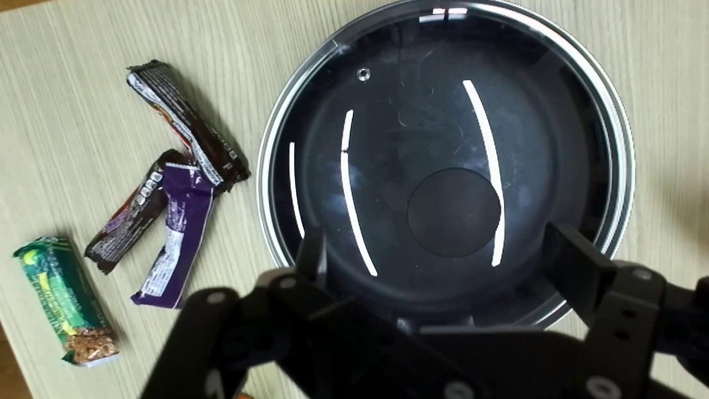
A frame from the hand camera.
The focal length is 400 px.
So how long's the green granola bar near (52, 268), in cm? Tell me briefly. About 13.3 centimeters.
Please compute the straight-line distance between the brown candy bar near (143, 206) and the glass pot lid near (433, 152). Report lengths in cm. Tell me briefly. Around 25.7 centimeters, point to point.
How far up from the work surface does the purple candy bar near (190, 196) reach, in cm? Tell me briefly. It's 3.1 centimeters tall.
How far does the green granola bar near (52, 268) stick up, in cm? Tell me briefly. It stands 2.6 centimeters high.
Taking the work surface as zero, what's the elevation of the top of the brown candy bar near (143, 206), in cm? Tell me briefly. Its top is 3.1 centimeters up.
